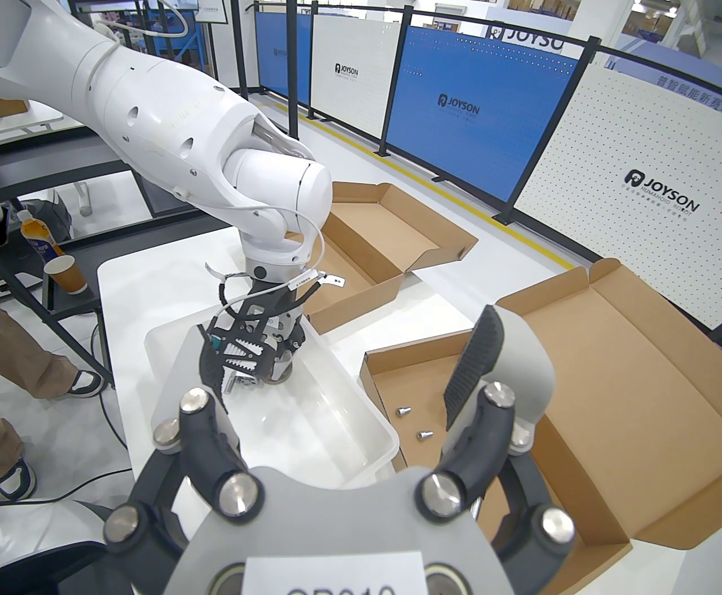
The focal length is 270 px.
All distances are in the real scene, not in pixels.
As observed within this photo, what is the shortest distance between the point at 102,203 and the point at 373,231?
6.641 ft

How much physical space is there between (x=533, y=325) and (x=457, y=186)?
221.0cm

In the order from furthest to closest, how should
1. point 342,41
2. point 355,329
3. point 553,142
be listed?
1. point 342,41
2. point 553,142
3. point 355,329

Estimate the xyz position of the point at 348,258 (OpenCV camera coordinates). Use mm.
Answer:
(-6, -86, 626)

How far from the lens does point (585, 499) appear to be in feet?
0.99

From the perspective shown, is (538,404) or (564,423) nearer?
(538,404)

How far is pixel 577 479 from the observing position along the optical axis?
12.30 inches

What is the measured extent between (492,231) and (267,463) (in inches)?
81.31

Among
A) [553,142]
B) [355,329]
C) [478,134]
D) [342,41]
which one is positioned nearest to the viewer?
[355,329]

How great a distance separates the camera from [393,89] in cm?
224.1

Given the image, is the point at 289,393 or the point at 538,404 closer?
the point at 538,404

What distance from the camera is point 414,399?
0.41 meters

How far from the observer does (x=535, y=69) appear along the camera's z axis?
1477 millimetres

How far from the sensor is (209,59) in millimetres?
3418

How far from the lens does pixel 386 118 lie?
241.4 cm

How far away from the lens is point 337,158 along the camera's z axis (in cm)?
239.8

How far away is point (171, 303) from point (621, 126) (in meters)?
2.19

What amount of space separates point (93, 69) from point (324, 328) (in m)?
0.40

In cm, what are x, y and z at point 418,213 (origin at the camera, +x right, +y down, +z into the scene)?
(18.2, -21.9, 71.3)

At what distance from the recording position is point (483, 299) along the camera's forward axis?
1.43 metres

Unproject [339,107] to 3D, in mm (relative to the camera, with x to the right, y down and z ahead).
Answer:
(-111, -2027, 2806)

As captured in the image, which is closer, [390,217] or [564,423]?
[564,423]

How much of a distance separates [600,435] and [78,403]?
54.29 inches
